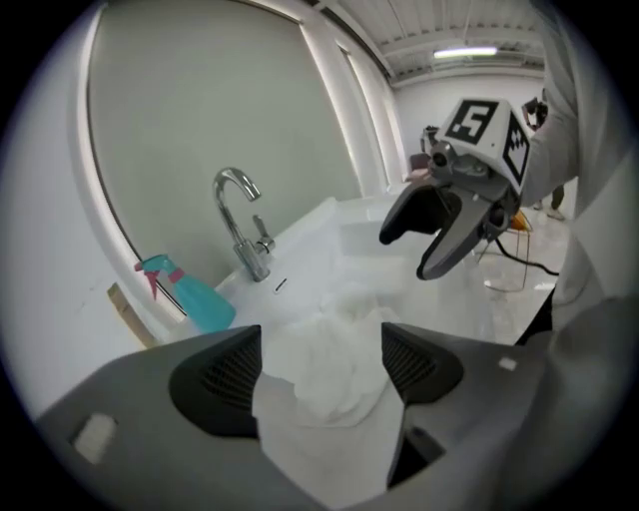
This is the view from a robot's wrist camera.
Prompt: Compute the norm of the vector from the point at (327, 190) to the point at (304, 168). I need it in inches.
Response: As the crow flies, the point at (327, 190) to the point at (304, 168) is 8.9 inches.

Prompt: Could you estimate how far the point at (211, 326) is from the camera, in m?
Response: The point at (211, 326) lies at roughly 0.231 meters from the camera.

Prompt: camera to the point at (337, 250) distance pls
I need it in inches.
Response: The distance between the lens and the point at (337, 250) is 20.3 inches.

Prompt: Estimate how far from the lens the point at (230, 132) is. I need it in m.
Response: The z-distance from the camera to the point at (230, 132) is 0.420 meters.

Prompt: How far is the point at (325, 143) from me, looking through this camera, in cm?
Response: The z-distance from the camera to the point at (325, 143) is 86.7 centimeters.

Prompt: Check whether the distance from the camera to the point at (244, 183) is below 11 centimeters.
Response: no

